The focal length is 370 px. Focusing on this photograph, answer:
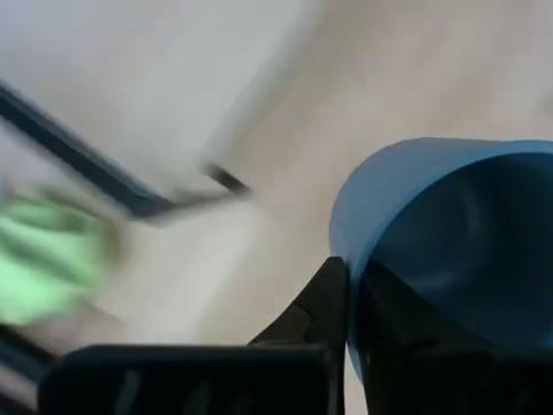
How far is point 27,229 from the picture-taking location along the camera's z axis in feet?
0.968

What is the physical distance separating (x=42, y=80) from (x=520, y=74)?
39.3 cm

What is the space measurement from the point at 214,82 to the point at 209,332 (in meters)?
0.210

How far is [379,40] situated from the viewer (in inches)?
11.66

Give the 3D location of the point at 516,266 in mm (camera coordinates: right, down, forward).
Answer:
(95, 23, 138)

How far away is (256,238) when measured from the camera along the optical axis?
0.317 meters

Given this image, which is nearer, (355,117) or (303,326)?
(303,326)

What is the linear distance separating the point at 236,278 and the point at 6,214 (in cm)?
17.9

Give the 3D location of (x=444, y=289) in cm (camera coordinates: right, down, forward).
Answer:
(7.2, 3.6, 15.4)

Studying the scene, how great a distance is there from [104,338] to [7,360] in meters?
0.079

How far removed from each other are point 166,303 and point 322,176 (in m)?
0.171

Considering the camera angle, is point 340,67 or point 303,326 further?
point 340,67

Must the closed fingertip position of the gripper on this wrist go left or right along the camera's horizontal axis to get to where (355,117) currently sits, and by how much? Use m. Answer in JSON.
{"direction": "right", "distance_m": 0.044}

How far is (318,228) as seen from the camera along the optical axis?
0.310 metres

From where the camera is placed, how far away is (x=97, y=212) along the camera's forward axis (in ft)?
1.073

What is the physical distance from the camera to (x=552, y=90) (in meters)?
0.281

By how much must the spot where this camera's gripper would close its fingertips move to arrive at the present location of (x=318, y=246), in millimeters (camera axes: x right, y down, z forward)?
(14, 12, 203)

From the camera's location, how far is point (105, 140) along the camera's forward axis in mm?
325

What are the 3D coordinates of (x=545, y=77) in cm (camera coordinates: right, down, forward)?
(21.9, -10.6, 28.1)

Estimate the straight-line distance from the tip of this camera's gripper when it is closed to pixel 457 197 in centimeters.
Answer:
7.5

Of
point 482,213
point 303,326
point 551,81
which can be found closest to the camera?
point 303,326

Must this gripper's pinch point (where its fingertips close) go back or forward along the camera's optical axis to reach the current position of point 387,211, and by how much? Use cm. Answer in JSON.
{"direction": "back", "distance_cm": 2.3}

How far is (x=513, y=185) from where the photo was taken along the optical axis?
131 mm

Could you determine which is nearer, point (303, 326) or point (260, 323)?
point (303, 326)

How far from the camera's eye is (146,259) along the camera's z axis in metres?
0.328

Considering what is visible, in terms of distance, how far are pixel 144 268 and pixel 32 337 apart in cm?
11.9

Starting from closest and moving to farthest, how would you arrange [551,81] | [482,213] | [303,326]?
[303,326], [482,213], [551,81]
